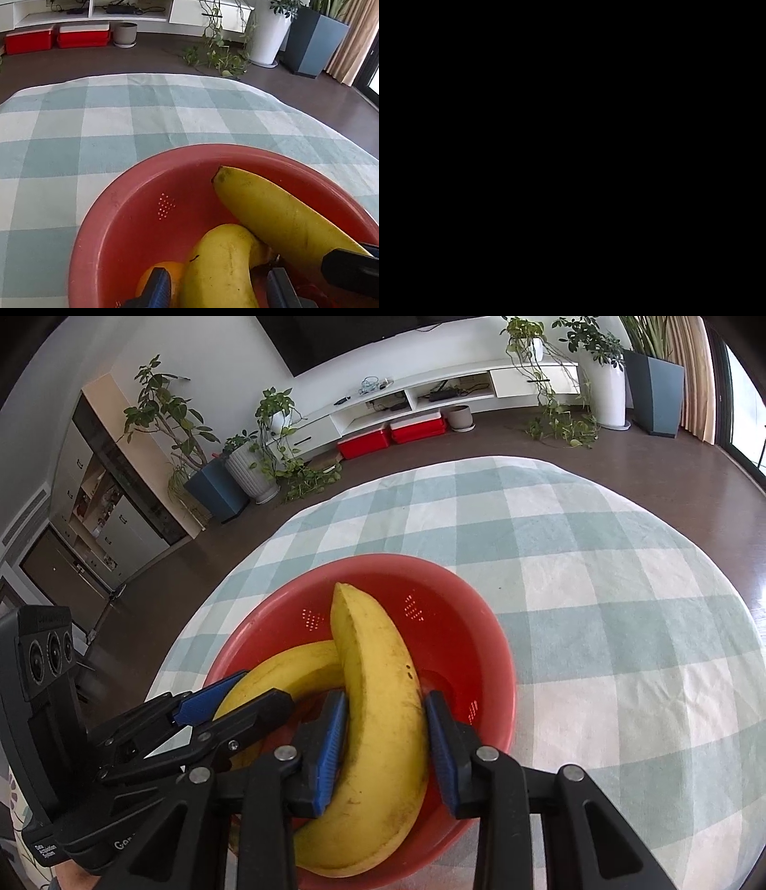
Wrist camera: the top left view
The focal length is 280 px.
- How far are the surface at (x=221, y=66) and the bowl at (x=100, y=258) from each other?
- around 5.6 feet
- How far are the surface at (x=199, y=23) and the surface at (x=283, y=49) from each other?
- around 2.8 feet
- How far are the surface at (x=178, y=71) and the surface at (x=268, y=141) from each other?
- around 4.5 feet
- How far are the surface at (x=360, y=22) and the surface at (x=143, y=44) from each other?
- around 5.8 feet
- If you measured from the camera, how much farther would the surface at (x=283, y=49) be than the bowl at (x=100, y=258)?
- around 6.7 feet
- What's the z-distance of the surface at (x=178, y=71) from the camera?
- around 5.3 feet
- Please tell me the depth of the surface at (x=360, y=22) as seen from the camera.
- around 6.2 feet
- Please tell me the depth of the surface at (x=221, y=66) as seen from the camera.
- around 5.6 feet
